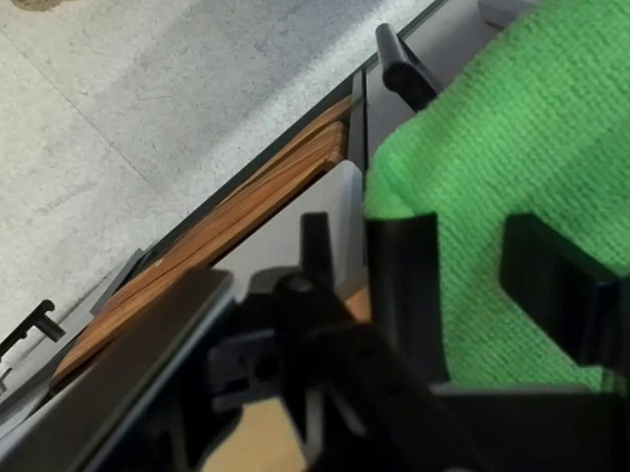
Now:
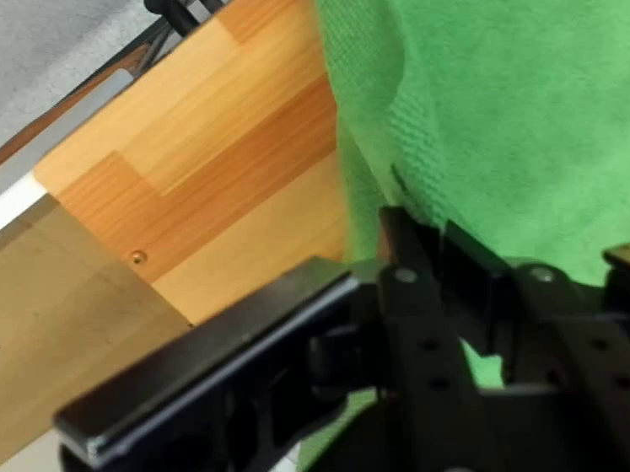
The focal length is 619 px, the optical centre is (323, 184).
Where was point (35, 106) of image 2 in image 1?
[198, 188]
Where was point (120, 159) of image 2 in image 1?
hidden
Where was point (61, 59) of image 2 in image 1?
[225, 138]
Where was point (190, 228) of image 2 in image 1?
hidden
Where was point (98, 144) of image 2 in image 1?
hidden
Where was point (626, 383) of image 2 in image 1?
on the gripper
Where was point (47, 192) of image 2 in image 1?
hidden
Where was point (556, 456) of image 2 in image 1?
on the gripper
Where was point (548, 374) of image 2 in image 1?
on the gripper
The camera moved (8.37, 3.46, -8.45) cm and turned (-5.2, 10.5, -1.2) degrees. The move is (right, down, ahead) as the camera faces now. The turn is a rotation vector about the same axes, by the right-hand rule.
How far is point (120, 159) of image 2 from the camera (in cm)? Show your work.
In image 1: hidden, so can't triangulate
Depth ≈ 26.8 cm
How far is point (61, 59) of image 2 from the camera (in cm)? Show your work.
In image 1: (225, 138)
Lens distortion: small
With the camera's turn undone = (225, 138) rotated by (5.2, -10.5, 1.2) degrees = (104, 74)
Shift in x = 104 − 61 = 43 px
Pixels from centre = 104 − 323 = -219 px
Depth = (focal length × move right − pixels from centre × move ahead) ÷ shift = (619 × 8.37 − (-219) × (-8.45)) ÷ 43 = (5181.03 − 1850.55) ÷ 43 = 3330.48 ÷ 43 = 77.5 cm
